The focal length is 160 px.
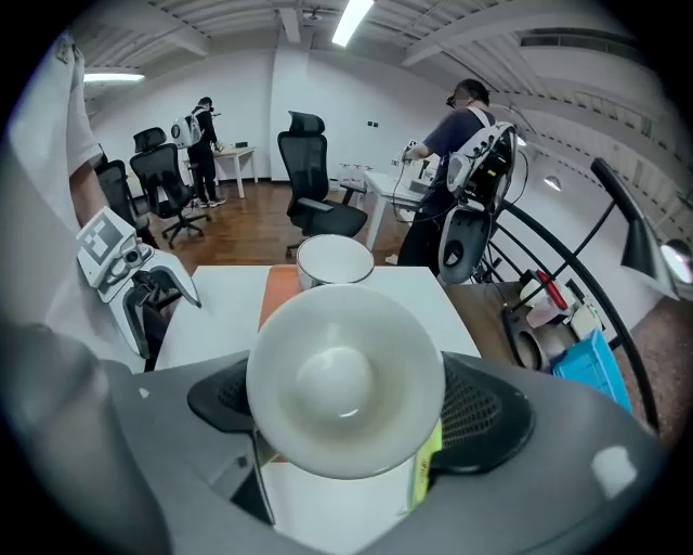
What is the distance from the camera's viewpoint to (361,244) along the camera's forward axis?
180mm

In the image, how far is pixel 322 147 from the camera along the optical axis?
3.903 ft

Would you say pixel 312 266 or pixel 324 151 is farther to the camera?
pixel 324 151

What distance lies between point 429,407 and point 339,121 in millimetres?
3908

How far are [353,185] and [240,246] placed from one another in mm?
1426

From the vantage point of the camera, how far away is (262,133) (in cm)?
264.2

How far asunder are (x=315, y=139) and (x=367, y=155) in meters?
2.466

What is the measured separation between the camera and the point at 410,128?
258.8cm

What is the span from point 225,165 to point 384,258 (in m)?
4.069

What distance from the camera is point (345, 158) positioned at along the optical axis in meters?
3.053

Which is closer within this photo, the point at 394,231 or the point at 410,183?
the point at 410,183

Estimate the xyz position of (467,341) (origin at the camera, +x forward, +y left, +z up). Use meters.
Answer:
(0.287, -0.257, -0.147)

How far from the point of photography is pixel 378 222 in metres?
1.168

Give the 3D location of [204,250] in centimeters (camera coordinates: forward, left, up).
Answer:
(157.3, 167.1, 25.9)

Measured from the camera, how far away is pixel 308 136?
103.1 cm

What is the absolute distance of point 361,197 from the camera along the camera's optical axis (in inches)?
61.34

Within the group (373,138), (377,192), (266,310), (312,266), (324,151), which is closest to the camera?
(312,266)
